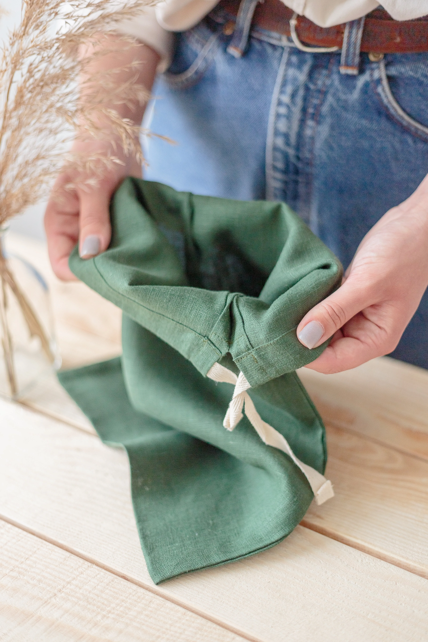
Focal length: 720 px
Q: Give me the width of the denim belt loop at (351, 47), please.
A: Around 1.5cm.
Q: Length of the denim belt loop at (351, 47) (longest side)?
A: Around 5.0cm.
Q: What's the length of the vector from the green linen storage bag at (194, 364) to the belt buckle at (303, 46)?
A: Around 31.5cm.
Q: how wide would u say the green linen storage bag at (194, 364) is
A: Around 21.3cm.
